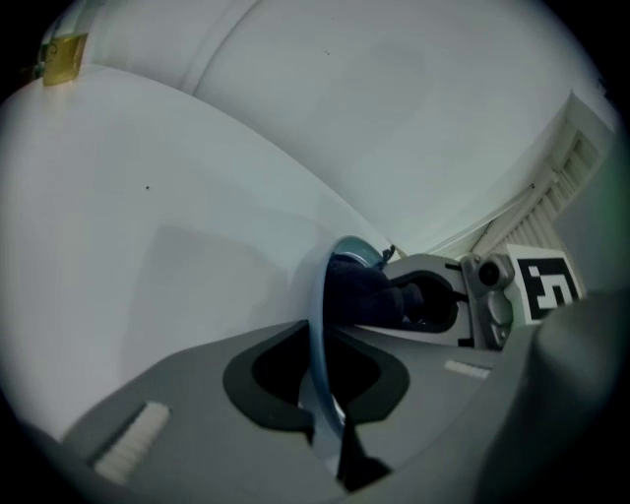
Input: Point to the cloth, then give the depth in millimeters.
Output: (362,291), 104 millimeters
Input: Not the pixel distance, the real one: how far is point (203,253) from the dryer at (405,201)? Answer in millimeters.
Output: Can't see any dryer.
